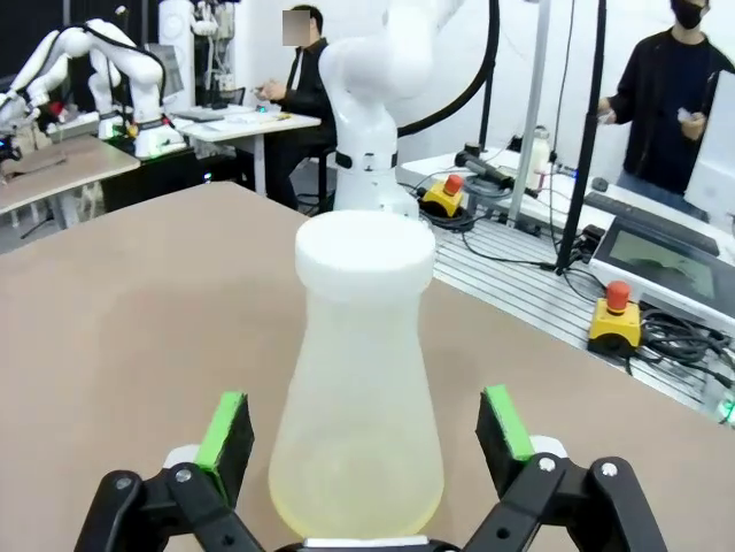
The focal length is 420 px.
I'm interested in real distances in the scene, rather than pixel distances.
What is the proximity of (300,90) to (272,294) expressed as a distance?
206.9 cm

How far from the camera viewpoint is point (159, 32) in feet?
11.254

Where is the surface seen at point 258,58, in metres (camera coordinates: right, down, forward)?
(-1.126, -2.371, 3.852)

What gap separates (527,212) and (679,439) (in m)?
0.761

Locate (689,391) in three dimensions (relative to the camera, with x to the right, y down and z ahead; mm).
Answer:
(497, 166, 484)

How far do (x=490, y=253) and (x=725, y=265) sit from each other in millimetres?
628

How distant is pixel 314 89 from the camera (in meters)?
2.142

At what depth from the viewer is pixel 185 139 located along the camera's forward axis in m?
1.606

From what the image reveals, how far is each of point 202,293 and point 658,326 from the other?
0.709 meters

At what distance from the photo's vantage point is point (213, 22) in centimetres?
216.9

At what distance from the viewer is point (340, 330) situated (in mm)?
143

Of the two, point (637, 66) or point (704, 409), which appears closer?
point (704, 409)

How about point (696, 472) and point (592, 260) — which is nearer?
point (696, 472)

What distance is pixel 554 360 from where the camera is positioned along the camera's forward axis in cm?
34.9

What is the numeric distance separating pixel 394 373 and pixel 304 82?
2.354 metres

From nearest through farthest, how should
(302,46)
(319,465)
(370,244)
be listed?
(370,244) < (319,465) < (302,46)

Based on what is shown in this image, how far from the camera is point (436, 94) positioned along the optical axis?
2.713 m

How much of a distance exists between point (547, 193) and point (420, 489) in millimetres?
1026

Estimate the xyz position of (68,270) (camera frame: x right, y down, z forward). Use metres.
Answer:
(-0.393, -0.016, 0.452)

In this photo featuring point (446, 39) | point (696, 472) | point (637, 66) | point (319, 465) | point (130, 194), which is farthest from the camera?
point (446, 39)

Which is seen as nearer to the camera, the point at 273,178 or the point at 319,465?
the point at 319,465

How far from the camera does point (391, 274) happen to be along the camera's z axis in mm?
131

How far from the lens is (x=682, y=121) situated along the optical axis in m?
1.008
